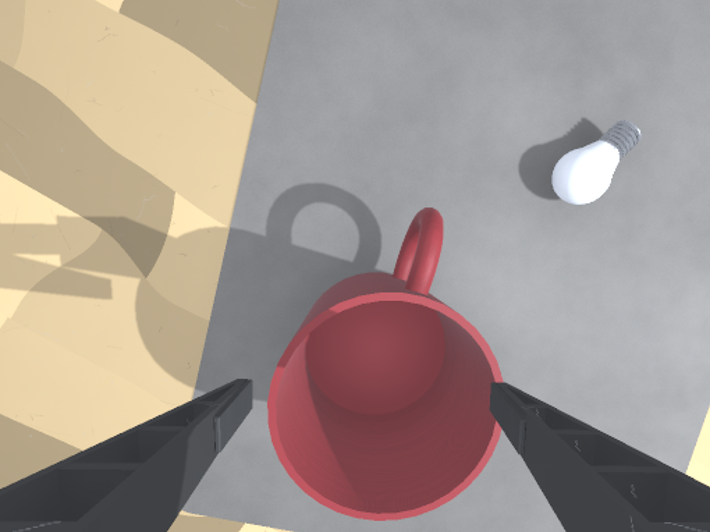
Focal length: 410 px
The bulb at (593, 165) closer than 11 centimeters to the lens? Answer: No.
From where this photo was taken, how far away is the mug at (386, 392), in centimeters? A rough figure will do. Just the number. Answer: 24
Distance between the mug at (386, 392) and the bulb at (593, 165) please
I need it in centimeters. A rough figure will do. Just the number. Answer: 17
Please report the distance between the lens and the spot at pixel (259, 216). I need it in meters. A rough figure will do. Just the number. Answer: 0.24
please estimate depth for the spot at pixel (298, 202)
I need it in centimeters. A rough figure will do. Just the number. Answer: 24
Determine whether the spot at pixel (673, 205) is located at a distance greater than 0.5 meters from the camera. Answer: No.
